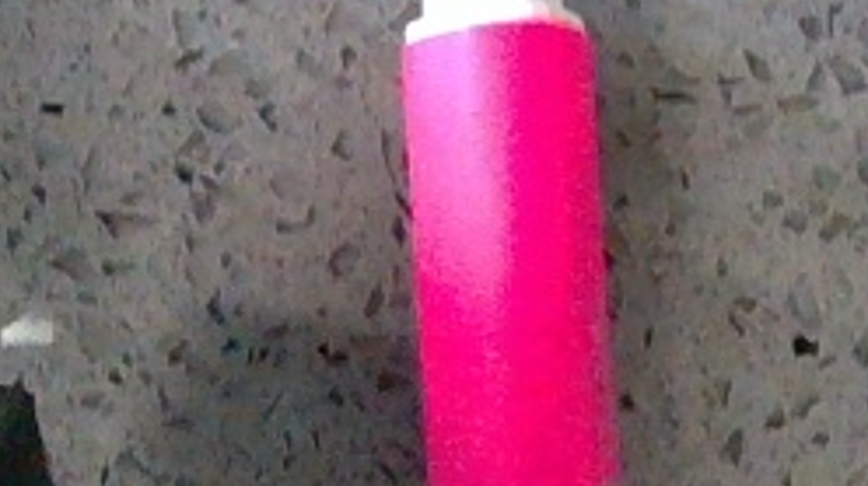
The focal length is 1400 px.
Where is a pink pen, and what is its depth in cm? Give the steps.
Location: (502, 138)
Opposite edges: (428, 460), (613, 449)
Span in pixels = sqrt((613 - 428)**2 + (460 - 449)**2) = 185 px
Actual span ~ 1.4 cm
Distance = focal length * actual span / span in pixels = 1400 * 1.4 / 185 = 10.6 cm
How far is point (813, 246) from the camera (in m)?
0.12
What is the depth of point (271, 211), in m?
0.12
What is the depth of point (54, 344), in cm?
11.7
